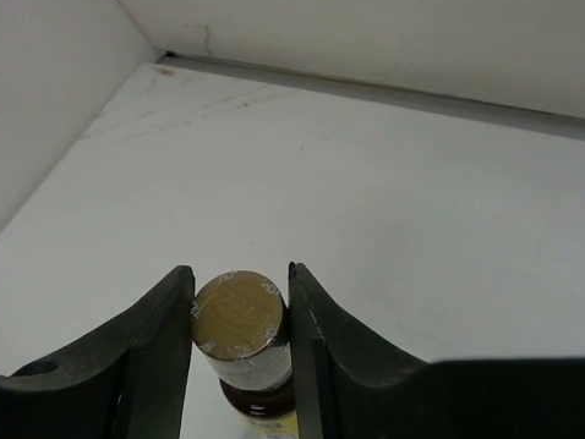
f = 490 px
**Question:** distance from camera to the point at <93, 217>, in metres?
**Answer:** ~0.469 m

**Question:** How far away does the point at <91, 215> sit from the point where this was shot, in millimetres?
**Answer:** ~472 mm

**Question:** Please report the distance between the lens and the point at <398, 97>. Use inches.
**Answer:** ~16.3 in

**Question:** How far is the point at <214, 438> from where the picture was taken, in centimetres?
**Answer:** ~31.1 cm

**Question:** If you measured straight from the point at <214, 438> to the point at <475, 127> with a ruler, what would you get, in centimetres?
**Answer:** ~28.6 cm

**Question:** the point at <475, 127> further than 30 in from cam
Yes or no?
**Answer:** no

